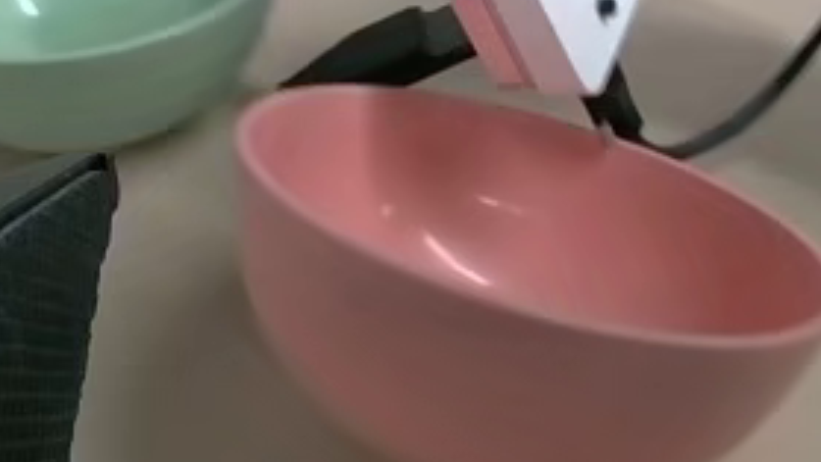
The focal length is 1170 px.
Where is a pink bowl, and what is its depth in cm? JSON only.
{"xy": [563, 345], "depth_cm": 20.5}
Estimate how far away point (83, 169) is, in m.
0.10
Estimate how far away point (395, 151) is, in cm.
32.0
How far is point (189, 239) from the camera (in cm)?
34.6
